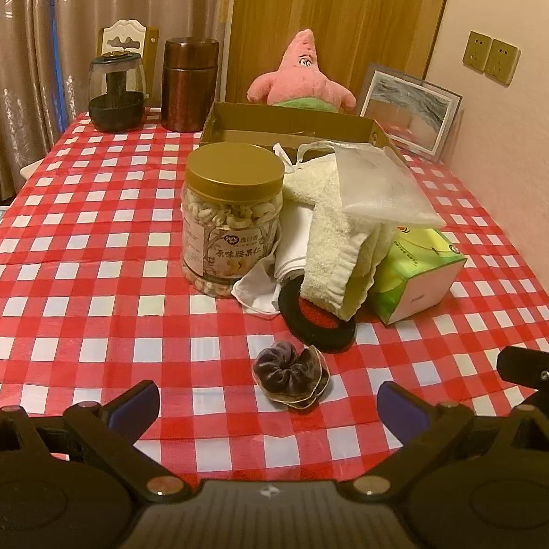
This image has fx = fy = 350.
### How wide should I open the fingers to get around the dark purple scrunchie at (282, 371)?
About 2.1 in.

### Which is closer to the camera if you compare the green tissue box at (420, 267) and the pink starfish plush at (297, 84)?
The green tissue box.

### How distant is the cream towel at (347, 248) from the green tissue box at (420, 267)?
About 3.0 in, straight-line.

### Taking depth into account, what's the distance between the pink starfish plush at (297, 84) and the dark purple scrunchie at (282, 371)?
Roughly 22.9 in in a straight line.

